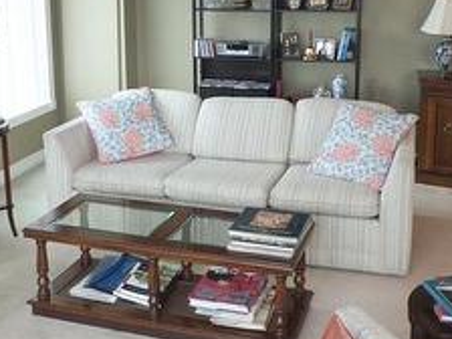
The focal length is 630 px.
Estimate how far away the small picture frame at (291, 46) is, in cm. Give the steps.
Opposite edges: (291, 31), (291, 59)
Physical span ≈ 21.5 cm
Apparent span = 59 - 31 = 28 px
Depth = focal length × physical span / apparent span = 630 × 21.5 / 28 = 483.8 cm
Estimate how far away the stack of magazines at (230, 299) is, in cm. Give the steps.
Opposite edges: (188, 297), (272, 297)
Physical span ≈ 33.3 cm
Apparent span = 272 - 188 = 84 px
Depth = focal length × physical span / apparent span = 630 × 33.3 / 84 = 249.8 cm
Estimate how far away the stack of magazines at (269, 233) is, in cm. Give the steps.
Opposite edges: (228, 227), (306, 237)
Physical span ≈ 30.2 cm
Apparent span = √((306 - 228)² + (237 - 227)²) = 79 px
Depth = focal length × physical span / apparent span = 630 × 30.2 / 79 = 240.8 cm
